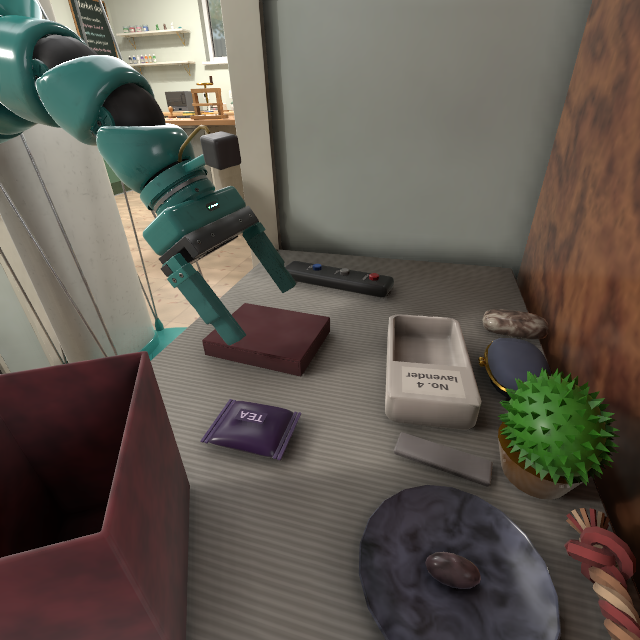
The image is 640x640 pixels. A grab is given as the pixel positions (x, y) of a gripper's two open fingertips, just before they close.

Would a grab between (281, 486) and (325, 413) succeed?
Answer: No

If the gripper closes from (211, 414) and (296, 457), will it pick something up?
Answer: Yes

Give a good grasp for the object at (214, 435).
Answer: [[211, 415], [300, 447]]

